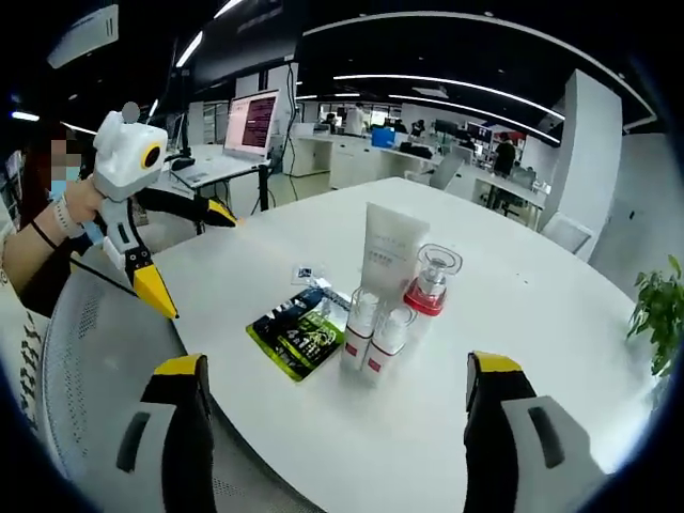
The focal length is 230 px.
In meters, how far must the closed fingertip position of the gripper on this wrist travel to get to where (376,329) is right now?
0.070

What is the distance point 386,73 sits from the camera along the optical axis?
3549 millimetres

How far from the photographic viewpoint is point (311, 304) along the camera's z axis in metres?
0.342

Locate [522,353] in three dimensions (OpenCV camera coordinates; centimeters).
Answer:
(30.4, 15.8, 25.8)

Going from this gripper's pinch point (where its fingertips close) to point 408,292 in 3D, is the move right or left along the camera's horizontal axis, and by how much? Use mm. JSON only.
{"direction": "right", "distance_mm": 51}

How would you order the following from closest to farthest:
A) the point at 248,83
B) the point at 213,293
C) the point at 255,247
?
the point at 213,293 < the point at 255,247 < the point at 248,83

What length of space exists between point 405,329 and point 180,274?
0.420m

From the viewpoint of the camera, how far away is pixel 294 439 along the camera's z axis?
0.173m

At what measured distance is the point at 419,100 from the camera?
4.485m

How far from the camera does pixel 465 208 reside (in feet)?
2.742

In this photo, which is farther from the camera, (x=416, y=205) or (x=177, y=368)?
(x=416, y=205)

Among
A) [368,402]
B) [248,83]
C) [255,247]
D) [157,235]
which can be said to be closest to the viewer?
[368,402]

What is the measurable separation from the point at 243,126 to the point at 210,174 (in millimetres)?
257

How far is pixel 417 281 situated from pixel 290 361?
0.180 m

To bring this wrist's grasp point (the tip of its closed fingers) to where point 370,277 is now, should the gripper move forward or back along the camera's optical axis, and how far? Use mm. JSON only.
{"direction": "forward", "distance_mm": 92}

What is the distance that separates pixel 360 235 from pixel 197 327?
0.408 m

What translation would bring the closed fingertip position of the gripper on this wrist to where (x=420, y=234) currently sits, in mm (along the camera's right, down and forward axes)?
(56, -74, 49)

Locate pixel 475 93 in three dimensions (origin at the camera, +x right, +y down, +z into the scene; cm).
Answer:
(308.4, -371.8, 339.7)

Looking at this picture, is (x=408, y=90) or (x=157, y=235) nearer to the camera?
(x=157, y=235)

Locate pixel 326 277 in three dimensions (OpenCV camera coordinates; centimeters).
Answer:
(-2.2, 3.5, 40.3)

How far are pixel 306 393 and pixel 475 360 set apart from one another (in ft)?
0.654

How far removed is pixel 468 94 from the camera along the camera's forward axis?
11.665 feet

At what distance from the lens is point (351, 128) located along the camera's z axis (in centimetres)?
371.3

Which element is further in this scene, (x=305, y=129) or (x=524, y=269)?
(x=305, y=129)

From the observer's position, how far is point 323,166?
363.7 centimetres

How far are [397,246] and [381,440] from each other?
202mm

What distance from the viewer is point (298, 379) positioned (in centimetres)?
23.5
